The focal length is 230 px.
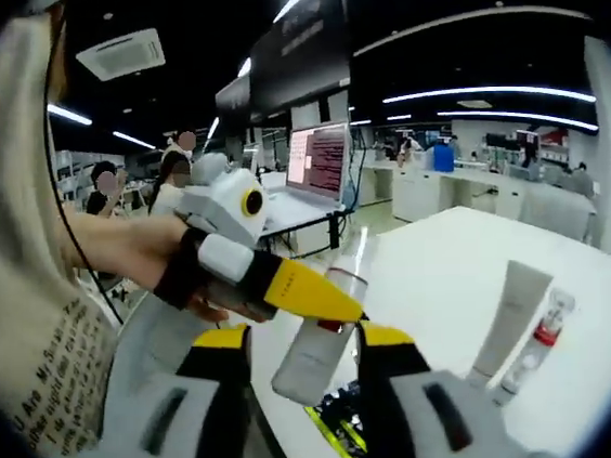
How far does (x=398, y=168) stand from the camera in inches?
109.34

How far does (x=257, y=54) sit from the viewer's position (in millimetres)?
695

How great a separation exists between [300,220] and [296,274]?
0.46 metres

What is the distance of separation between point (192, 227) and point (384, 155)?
4.17 m

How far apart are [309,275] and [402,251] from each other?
0.58 meters

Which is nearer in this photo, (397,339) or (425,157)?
(397,339)

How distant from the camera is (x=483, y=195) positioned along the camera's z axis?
10.517ft

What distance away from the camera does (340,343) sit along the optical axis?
10.6 centimetres

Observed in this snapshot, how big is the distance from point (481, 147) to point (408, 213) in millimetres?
3262

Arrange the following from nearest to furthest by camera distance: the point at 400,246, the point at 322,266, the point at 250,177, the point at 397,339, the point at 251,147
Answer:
the point at 397,339 < the point at 250,177 < the point at 322,266 < the point at 400,246 < the point at 251,147

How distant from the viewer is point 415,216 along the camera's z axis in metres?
2.67

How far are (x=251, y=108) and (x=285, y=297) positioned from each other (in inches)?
35.46

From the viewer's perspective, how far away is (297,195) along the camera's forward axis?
77.8 cm

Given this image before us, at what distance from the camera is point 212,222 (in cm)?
16.7

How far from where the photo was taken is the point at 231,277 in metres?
0.11

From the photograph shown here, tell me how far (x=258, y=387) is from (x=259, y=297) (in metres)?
0.24

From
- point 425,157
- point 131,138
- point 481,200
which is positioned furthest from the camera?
point 131,138

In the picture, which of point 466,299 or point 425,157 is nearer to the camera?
point 466,299

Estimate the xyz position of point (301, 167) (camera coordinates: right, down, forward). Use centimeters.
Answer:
(-1.3, -21.3, 76.6)

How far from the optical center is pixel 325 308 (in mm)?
108

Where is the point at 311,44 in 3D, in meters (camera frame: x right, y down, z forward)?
(0.015, -0.457, 0.428)

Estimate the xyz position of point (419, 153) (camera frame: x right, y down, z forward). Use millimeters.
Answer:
(1490, -981, 2577)

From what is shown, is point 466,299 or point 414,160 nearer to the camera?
point 466,299
